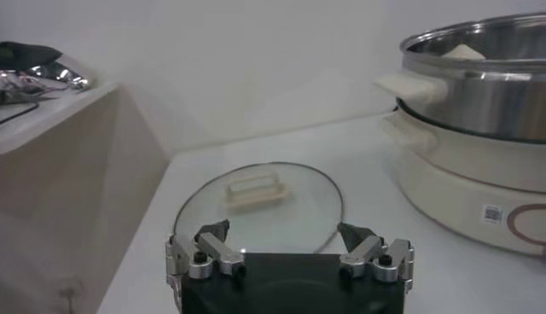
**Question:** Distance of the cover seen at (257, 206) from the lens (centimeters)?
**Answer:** The cover seen at (257, 206) sits about 47.5 cm away.

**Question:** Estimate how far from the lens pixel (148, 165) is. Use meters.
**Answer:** Looks like 0.739 m.

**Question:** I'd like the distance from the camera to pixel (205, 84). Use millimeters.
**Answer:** About 653 mm from the camera.

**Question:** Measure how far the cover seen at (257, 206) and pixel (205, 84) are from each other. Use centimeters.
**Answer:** Around 33.5 cm.

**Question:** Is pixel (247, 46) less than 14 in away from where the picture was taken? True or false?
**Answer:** false

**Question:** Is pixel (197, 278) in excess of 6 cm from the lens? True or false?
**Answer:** true

